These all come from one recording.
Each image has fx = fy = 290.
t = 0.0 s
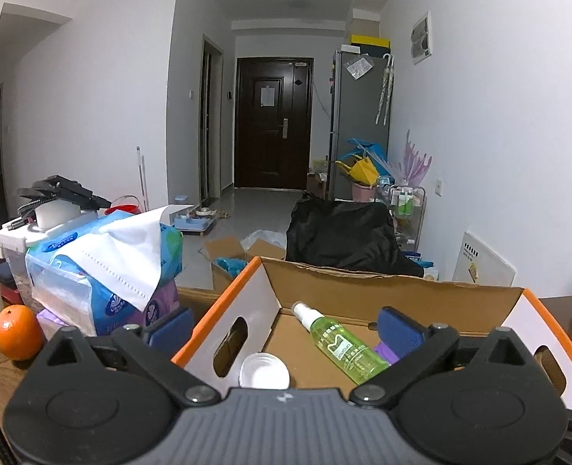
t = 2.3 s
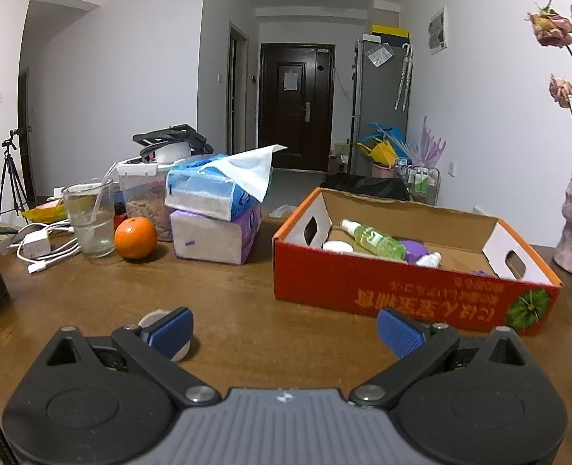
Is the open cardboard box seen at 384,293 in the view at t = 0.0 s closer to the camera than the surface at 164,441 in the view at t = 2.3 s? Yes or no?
no
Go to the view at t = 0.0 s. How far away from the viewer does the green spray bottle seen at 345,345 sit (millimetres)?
242 mm
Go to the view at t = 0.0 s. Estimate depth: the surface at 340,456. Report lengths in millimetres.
40 mm
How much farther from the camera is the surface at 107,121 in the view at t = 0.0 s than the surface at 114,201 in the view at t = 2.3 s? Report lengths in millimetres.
1767 mm
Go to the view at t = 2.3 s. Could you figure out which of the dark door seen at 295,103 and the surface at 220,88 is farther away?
the dark door seen at 295,103
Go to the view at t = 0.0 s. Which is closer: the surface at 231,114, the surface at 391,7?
the surface at 391,7
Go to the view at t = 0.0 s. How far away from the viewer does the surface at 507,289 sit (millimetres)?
260 mm
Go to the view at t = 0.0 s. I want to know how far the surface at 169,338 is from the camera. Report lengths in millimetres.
108 mm
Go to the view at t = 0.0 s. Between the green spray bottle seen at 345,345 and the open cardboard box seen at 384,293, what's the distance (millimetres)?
86 mm
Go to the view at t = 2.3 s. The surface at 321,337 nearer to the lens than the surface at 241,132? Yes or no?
yes
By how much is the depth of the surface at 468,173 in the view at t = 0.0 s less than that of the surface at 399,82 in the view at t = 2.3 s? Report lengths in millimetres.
1306 mm
